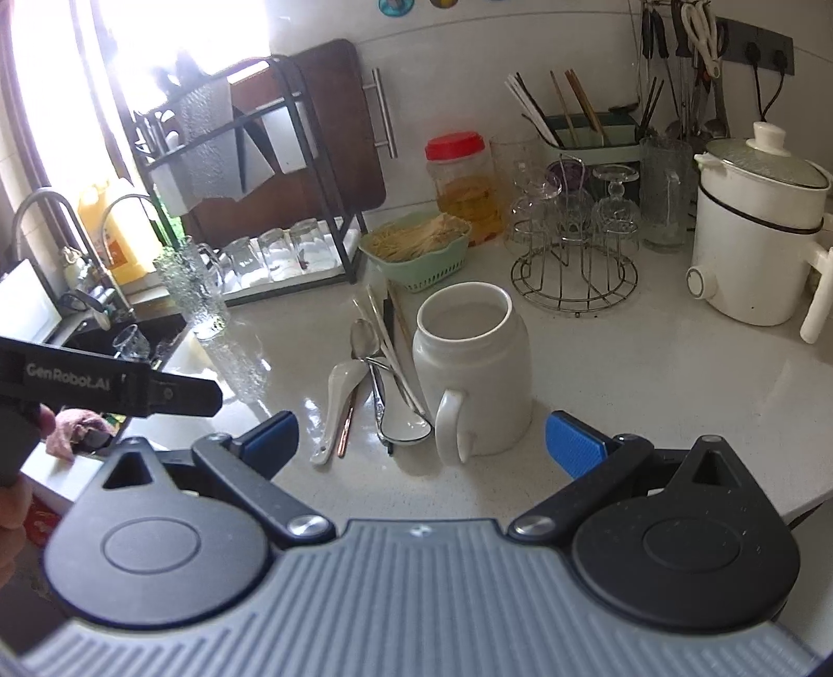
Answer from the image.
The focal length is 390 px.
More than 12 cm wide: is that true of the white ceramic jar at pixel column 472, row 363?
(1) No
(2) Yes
(1) No
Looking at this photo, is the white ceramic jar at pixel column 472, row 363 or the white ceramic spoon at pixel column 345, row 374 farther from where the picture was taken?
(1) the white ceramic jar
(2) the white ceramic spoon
(2) the white ceramic spoon
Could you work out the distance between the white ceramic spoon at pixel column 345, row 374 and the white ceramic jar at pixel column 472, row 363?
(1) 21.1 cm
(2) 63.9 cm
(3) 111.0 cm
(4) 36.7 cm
(1) 21.1 cm
